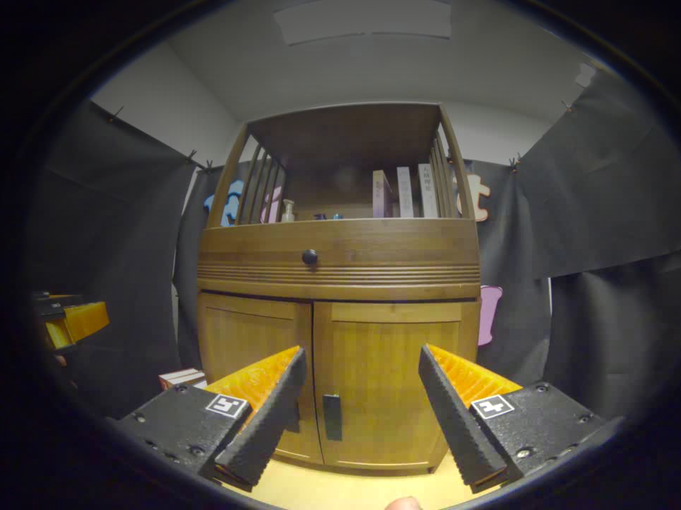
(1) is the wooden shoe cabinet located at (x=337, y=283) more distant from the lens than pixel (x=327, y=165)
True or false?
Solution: False.
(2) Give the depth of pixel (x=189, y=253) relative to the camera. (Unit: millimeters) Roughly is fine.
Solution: 945
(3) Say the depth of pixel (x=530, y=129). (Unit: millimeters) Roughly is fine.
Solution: 1055
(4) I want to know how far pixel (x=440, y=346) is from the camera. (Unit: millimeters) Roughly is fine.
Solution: 295
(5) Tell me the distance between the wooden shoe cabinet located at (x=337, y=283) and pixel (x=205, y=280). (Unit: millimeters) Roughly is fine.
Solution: 267
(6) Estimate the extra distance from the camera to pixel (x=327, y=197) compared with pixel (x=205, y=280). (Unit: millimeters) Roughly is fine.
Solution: 396
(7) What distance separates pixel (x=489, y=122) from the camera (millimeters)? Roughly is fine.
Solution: 1149
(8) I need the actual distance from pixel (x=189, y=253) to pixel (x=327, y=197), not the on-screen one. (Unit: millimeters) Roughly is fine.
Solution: 753
